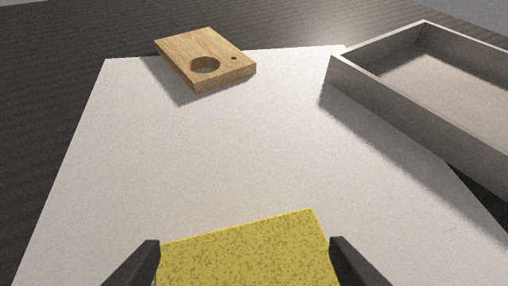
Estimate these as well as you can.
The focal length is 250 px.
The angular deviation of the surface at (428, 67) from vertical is 90°.
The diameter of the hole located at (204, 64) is 0.043 metres.
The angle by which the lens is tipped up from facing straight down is 43°.
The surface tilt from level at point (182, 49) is 0°.
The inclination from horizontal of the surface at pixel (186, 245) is 0°.
